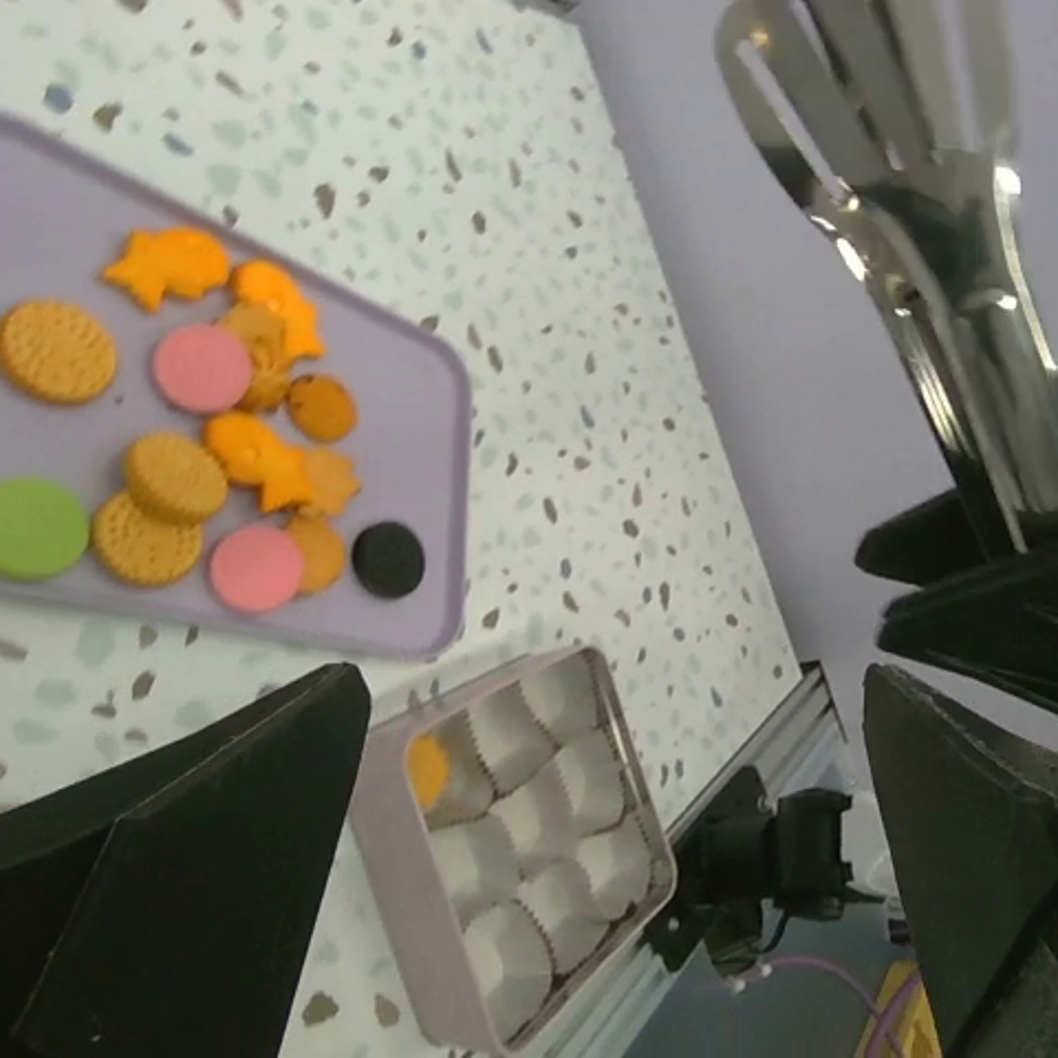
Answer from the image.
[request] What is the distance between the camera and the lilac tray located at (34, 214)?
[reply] 39.8 cm
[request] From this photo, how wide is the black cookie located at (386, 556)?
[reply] 4.3 cm
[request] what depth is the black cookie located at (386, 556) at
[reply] 50.3 cm
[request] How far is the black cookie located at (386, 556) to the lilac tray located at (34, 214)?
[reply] 23.5 cm
